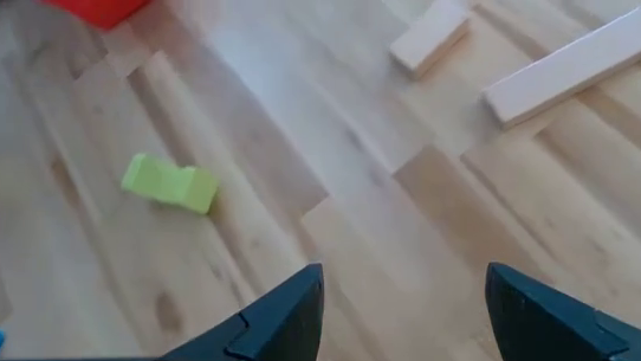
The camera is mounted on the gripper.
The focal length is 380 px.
Q: Moving the light green block located at (182, 187) toward the small tan block located at (438, 30): up or down, as seen in the picture?
A: up
Q: To bring the small tan block located at (438, 30) to the light green block located at (182, 187), should the robot move it toward the left or the right side of the image?
A: left
Q: Looking at the frame, which way is the light green block located at (182, 187) from the tan wooden block located at (610, 47), up or down?
A: down
Q: If the robot picked up the tan wooden block located at (610, 47), which horizontal direction would it need to carry it to reach the small tan block located at (438, 30)?
A: left
Q: Would the light green block located at (182, 187) be narrow enough for fingers opened to 2 inches?
A: Yes.
